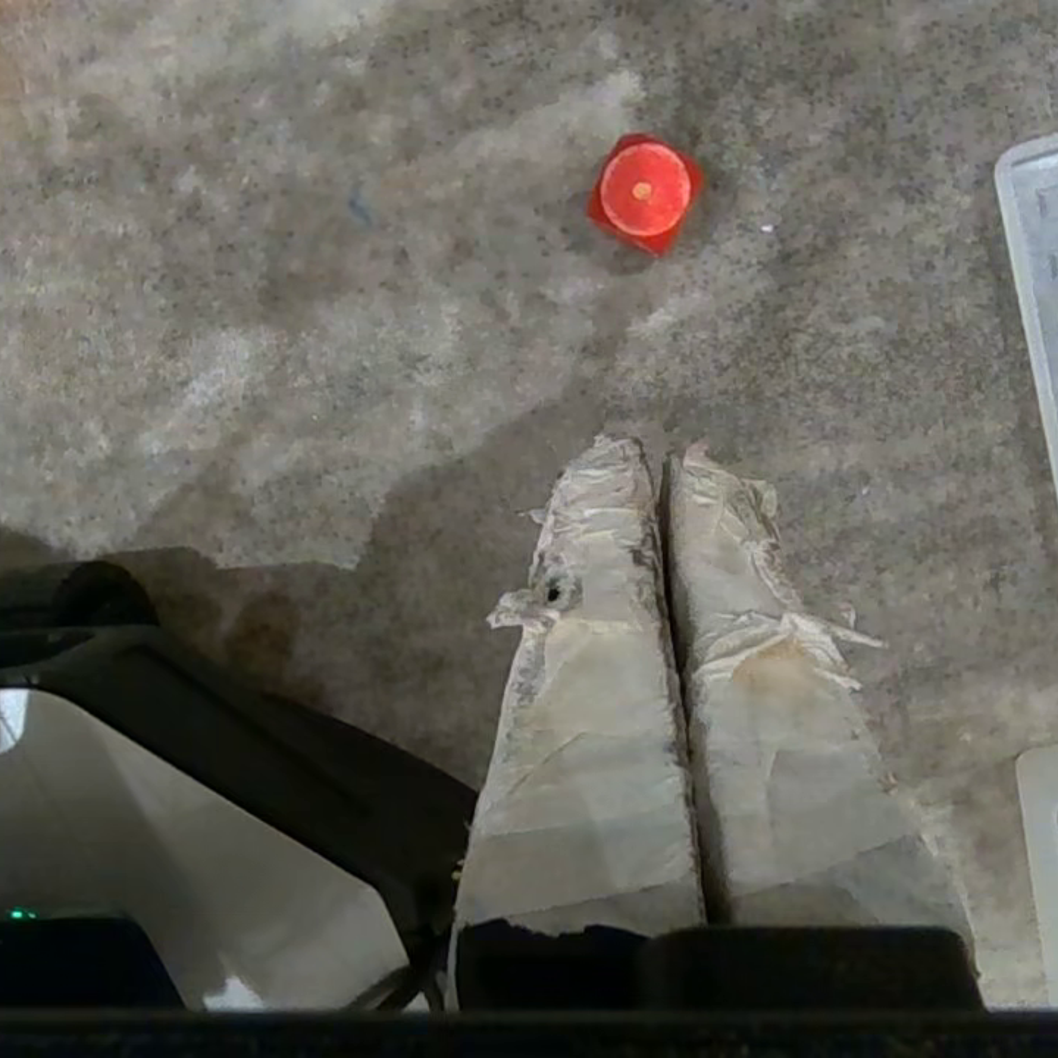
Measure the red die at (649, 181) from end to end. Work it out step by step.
Actual span ≈ 5.2 cm
Edges: (621, 238), (668, 144)
Apparent span = √((668 - 621)² + (238 - 144)²) = 105 px
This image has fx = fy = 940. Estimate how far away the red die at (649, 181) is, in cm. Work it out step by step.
Distance from the camera = focal length × actual span / apparent span = 940 × 5.2 / 105 = 46.6 cm
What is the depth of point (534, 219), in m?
0.539
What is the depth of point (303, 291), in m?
0.556
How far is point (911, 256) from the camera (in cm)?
52.8
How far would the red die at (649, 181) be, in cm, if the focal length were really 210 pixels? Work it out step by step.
Distance from the camera = focal length × actual span / apparent span = 210 × 5.2 / 105 = 10.4 cm
